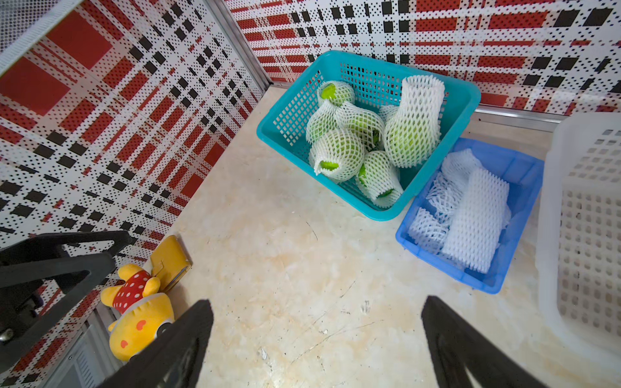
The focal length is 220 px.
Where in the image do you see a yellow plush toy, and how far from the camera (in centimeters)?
(140, 322), 40.6 centimeters

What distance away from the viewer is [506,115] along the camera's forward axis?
0.435 meters

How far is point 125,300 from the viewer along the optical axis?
462mm

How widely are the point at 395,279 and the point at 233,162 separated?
1.638 ft

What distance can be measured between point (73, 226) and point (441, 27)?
0.845 m

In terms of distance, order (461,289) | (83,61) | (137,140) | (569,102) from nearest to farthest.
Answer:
(461,289)
(569,102)
(83,61)
(137,140)

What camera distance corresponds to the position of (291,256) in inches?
17.39

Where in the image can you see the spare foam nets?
[477,218]

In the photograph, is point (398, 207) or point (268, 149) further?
point (268, 149)

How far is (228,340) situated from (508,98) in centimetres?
70.5

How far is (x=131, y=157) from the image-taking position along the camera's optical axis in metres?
0.530

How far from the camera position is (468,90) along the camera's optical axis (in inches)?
13.48

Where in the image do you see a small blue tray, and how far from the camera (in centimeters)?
(524, 168), 32.0 centimeters

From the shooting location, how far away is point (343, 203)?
0.451 m

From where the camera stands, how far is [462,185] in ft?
1.154

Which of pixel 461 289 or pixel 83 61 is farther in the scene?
pixel 83 61

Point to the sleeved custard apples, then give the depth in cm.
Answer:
[339,155], 33.7 cm

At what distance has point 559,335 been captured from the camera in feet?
0.670

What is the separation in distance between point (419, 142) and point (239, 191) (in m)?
0.432

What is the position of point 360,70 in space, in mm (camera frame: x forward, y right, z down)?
(475, 105, -245)

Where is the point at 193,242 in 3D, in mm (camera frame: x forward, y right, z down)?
(548, -300, 121)
